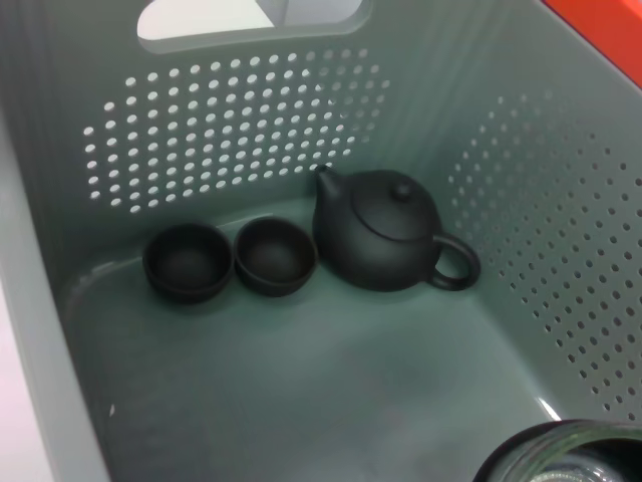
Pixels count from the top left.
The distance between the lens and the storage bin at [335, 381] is 33.4 centimetres.
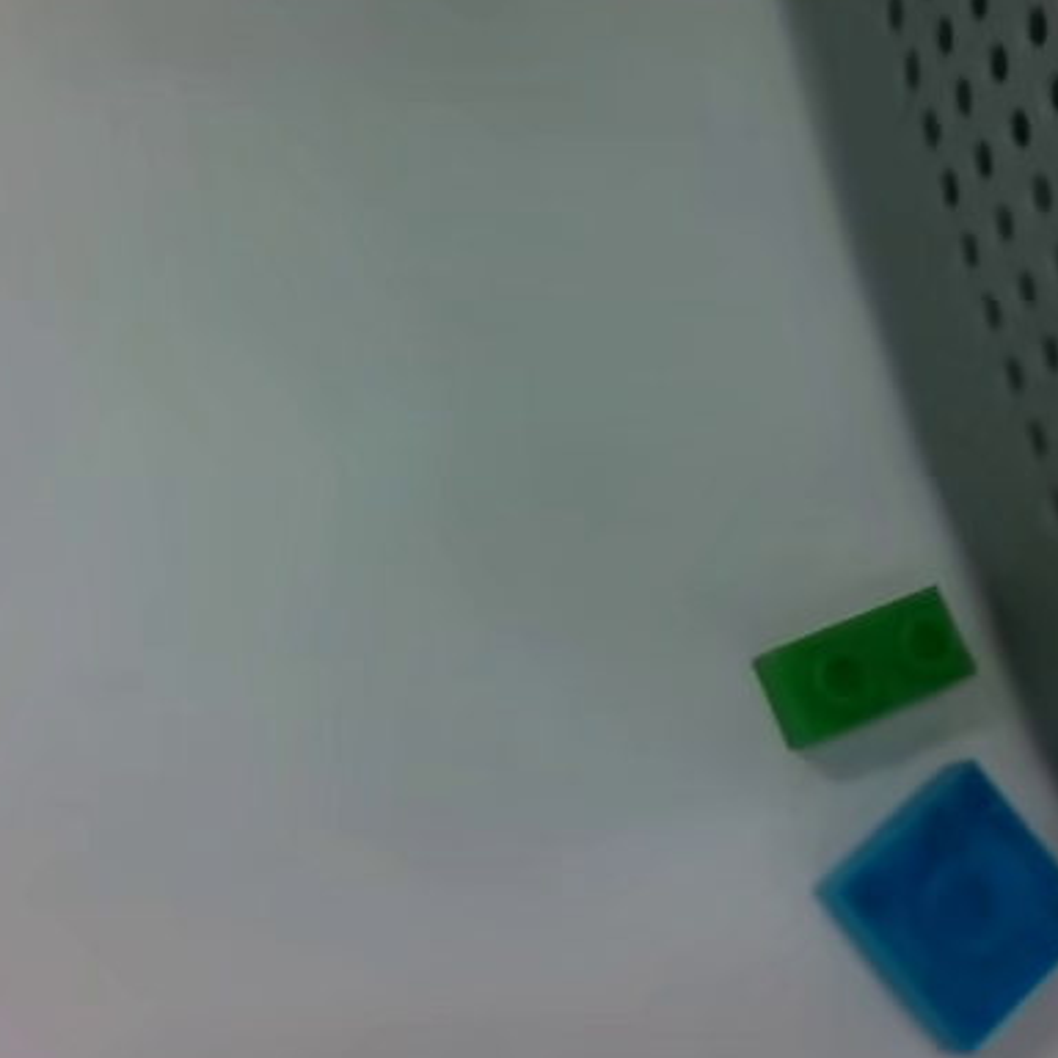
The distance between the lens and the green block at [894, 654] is 27.1 centimetres.
